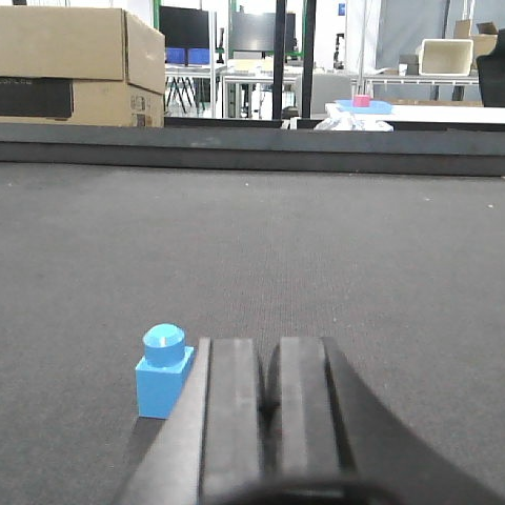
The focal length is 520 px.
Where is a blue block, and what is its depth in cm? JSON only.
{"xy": [163, 371], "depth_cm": 33.2}
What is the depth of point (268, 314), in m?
0.48
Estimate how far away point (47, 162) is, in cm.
104.2
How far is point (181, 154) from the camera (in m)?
1.02
